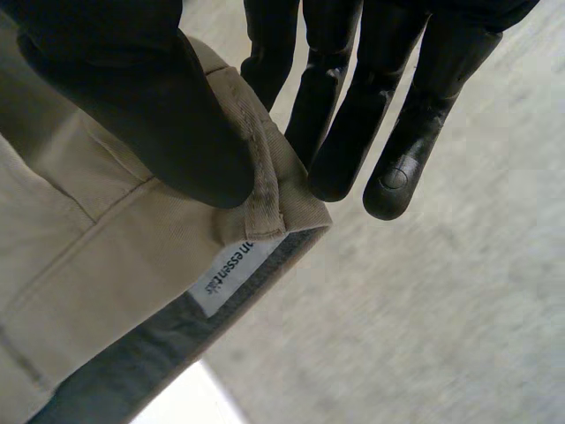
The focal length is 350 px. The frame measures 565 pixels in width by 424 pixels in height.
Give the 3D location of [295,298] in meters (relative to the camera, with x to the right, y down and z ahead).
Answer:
(0.033, 0.187, 0.733)

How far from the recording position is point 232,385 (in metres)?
0.735

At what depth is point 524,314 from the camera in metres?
0.630

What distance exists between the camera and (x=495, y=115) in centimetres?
68.6

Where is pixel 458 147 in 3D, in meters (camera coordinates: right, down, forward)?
(0.360, -0.123, 0.695)

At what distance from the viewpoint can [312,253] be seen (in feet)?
2.437

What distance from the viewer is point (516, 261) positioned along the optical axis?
645mm

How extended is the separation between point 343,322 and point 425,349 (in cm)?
15.9

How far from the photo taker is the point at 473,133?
2.269 ft

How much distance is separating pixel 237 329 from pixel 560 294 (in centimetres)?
62.1

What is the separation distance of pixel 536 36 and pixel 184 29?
798 mm

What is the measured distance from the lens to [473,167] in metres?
0.684

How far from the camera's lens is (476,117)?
0.695m

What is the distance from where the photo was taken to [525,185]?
65.8 centimetres

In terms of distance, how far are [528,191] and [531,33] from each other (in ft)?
1.051

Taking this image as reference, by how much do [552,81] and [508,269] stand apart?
37.7cm

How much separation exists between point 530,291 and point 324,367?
0.411m

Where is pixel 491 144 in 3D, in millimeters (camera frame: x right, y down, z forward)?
(419, -128, 682)
